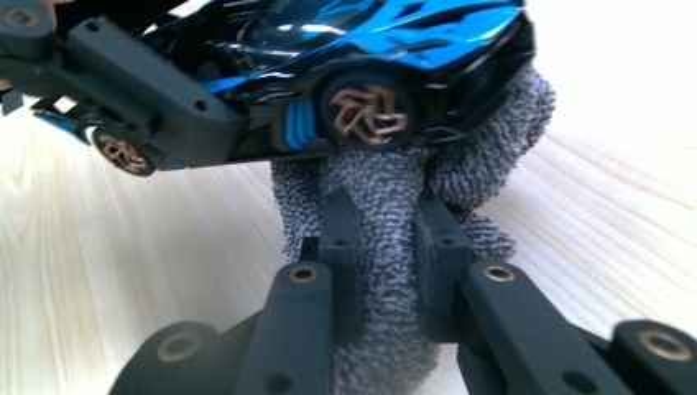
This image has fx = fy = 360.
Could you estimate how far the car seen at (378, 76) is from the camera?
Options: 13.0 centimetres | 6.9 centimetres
6.9 centimetres
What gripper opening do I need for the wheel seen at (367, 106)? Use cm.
2.1 centimetres
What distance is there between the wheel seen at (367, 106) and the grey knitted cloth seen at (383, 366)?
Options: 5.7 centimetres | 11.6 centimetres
5.7 centimetres
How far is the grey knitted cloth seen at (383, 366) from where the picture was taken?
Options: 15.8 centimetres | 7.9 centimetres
7.9 centimetres
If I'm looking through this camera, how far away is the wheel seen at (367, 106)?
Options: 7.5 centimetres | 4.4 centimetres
7.5 centimetres
